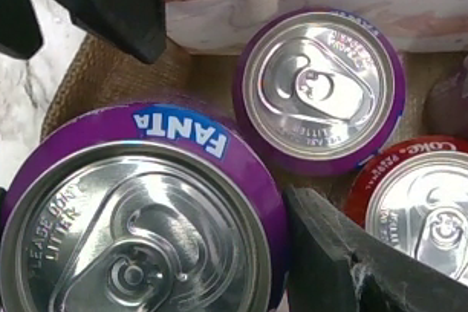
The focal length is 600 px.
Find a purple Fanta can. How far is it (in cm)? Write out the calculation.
Position in the image: (144, 256)
Opposite edges: (0, 253), (286, 253)
Span in pixels = 286 - 0 = 286 px
Actual span ≈ 5.7 cm
Distance from the camera = focal length × actual span / span in pixels = 600 × 5.7 / 286 = 12.0 cm
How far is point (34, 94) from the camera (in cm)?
36.4
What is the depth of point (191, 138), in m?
0.123
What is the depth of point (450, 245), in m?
0.203
